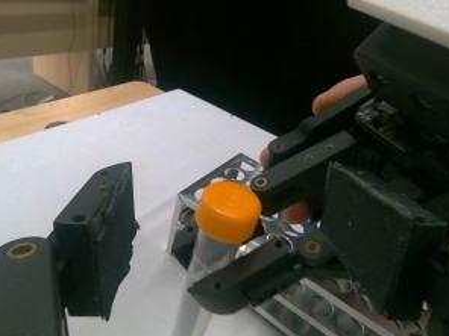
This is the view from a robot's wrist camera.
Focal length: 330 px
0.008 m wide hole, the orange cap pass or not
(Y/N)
N

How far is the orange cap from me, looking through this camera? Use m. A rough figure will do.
About 0.11 m

